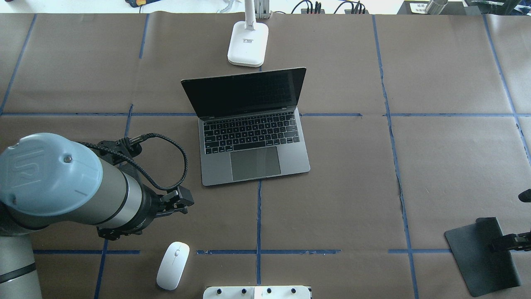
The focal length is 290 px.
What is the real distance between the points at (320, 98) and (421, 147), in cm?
33.5
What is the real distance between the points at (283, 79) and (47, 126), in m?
0.737
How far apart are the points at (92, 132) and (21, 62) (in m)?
0.379
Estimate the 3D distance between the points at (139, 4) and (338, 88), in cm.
88.7
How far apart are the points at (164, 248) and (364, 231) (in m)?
0.527
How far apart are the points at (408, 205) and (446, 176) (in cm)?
14.7
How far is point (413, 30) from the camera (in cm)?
102.4
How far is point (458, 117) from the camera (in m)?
0.899
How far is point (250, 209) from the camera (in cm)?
79.2
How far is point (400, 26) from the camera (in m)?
1.025
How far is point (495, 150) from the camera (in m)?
0.860
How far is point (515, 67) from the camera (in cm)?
97.3
